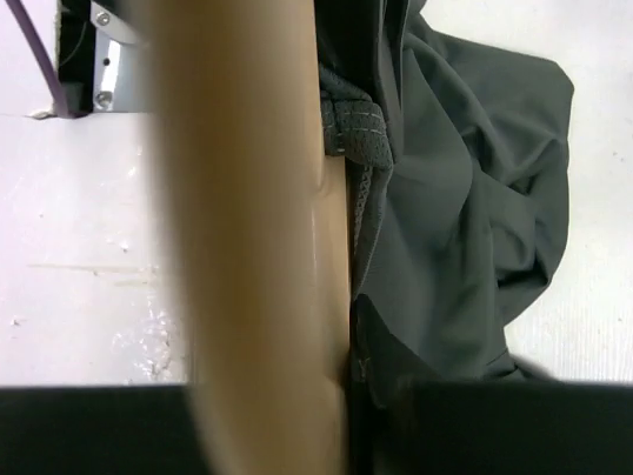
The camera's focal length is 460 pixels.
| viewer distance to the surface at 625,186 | 0.321m |
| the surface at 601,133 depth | 0.324m |
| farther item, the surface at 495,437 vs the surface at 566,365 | the surface at 566,365 |
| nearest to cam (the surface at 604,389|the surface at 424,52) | the surface at 604,389 |
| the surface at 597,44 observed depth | 0.325m |
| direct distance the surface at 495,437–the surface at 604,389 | 0.010m |
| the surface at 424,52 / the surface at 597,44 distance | 0.129m |
